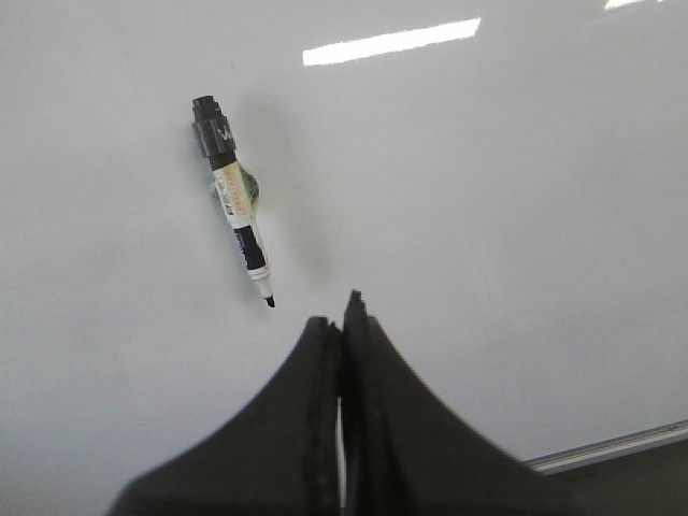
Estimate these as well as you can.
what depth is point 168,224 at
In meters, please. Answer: 0.347m.
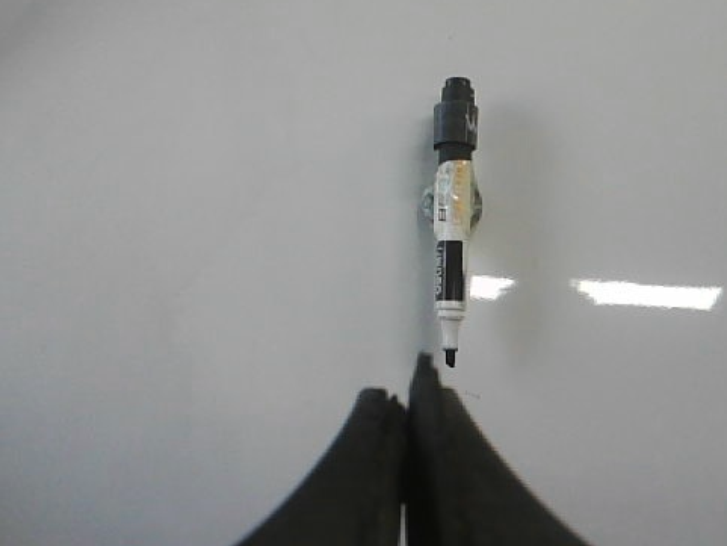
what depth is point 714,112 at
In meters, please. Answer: 0.363m.
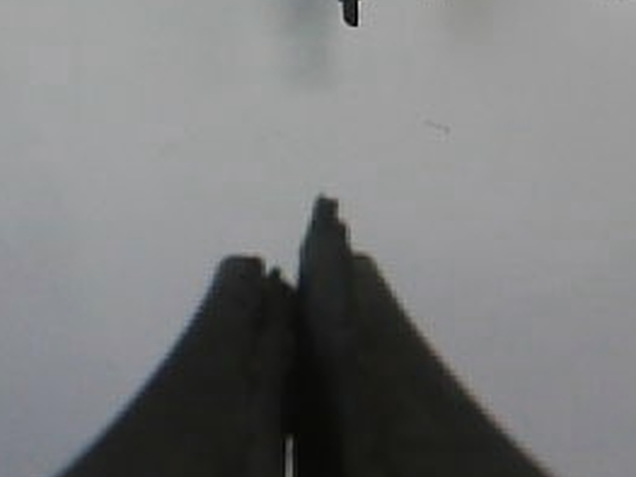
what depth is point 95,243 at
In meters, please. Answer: 0.358m.
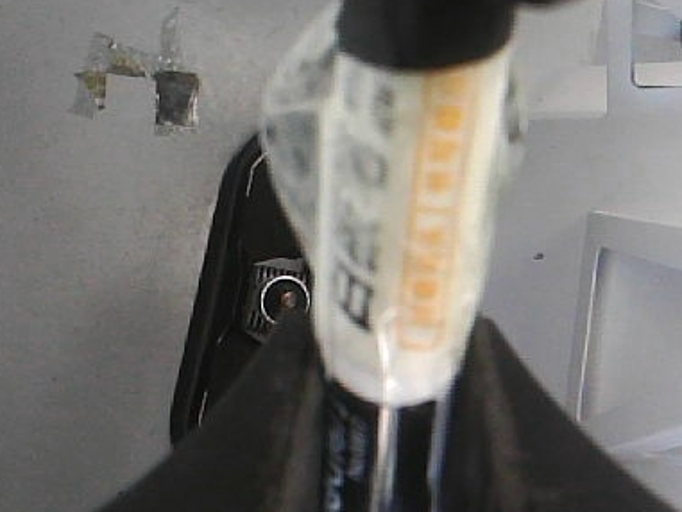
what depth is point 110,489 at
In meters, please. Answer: 0.995m.
